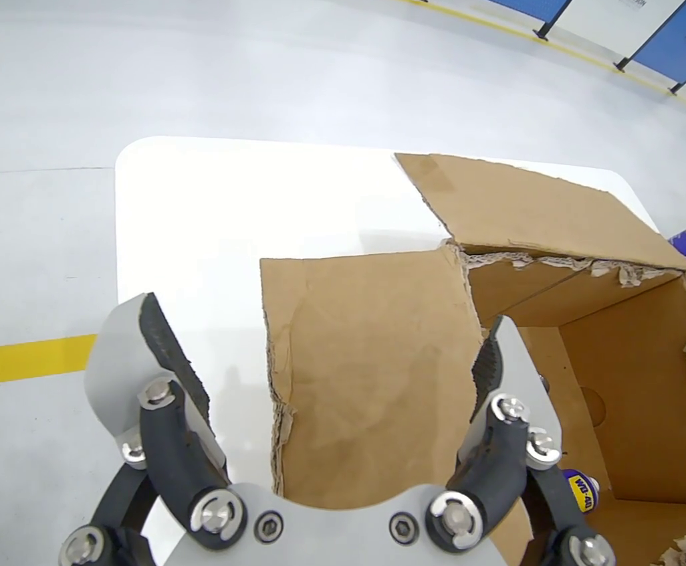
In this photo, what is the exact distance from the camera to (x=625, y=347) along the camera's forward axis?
344 mm

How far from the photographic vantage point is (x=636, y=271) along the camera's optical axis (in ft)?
0.924

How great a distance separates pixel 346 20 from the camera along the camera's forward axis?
6.526 feet

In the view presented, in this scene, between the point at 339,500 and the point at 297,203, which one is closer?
the point at 339,500

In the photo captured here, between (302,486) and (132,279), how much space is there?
0.245m

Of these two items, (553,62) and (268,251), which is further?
(553,62)

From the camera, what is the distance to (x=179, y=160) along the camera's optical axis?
0.353 m

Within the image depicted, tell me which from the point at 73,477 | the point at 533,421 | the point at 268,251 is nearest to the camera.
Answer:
the point at 533,421

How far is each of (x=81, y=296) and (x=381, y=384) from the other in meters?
1.045

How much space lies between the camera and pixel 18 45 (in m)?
1.184

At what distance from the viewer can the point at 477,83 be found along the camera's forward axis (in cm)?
213.2

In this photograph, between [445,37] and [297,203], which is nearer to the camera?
[297,203]

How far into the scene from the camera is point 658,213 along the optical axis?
7.157 ft

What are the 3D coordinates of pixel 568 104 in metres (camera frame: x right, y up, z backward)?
(1.725, 1.365, -2.468)

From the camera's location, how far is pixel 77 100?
3.793ft

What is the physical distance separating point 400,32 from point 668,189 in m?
2.356

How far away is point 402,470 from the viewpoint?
14.0 cm

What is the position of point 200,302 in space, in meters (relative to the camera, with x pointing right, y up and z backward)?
(-0.132, -0.018, -0.293)

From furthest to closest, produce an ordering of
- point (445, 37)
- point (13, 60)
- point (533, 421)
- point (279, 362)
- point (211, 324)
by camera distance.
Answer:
point (445, 37)
point (13, 60)
point (211, 324)
point (279, 362)
point (533, 421)

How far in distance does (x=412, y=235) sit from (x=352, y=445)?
12.66 inches

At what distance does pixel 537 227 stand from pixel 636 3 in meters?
4.475

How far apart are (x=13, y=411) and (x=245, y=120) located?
126.0 centimetres

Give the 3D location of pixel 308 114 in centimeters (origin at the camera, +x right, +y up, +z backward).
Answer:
(-15.8, 77.2, -149.7)
